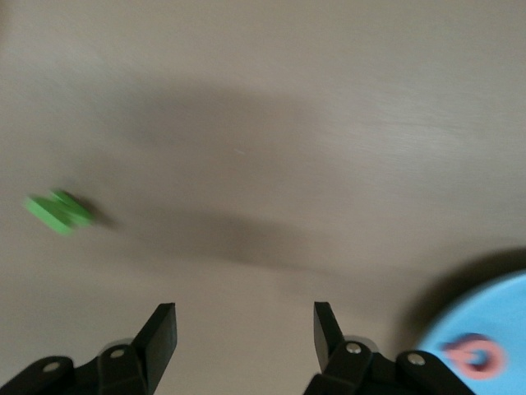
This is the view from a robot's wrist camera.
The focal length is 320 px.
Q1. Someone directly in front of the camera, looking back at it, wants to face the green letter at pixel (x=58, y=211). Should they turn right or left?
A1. right

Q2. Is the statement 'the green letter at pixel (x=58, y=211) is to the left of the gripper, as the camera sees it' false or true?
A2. true

